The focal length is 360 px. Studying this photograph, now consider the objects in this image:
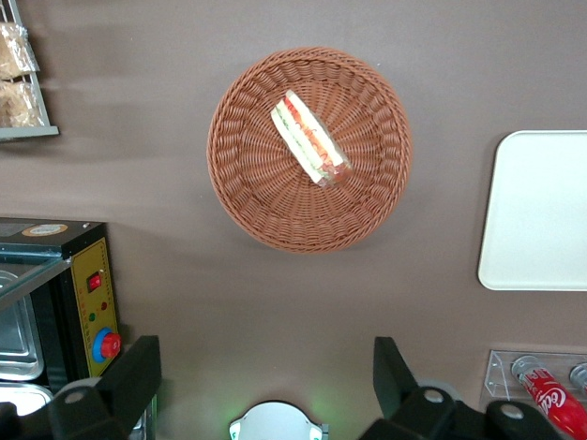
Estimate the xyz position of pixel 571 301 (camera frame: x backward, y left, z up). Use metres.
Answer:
(-0.618, -0.481, -0.142)

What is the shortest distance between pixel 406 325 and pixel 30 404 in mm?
627

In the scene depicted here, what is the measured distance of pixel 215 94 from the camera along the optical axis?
0.564 metres

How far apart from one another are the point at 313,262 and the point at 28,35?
564 mm

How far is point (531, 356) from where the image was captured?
648 millimetres

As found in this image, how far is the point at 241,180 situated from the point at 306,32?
237 millimetres

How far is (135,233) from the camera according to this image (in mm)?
636

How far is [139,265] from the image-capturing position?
0.652m

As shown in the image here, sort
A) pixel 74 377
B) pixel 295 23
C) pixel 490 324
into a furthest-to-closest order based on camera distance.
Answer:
pixel 490 324 > pixel 74 377 > pixel 295 23

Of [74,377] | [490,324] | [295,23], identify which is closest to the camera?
[295,23]

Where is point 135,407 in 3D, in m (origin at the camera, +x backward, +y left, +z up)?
(-0.125, 0.055, -0.066)

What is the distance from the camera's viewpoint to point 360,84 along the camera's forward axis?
509 millimetres

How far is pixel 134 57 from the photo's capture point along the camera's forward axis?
0.556 m

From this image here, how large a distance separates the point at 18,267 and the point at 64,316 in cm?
9.6

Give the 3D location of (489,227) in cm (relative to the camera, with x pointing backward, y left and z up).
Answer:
(-59.0, -32.2, -1.2)

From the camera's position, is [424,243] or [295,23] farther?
[424,243]

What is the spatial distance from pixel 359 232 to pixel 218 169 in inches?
9.12

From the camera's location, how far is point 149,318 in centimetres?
68.2

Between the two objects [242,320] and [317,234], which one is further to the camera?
[242,320]

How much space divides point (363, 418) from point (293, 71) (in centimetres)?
65.1

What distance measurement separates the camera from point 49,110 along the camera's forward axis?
58.6cm

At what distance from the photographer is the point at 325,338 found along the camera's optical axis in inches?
26.31

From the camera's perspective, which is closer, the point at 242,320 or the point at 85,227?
the point at 85,227
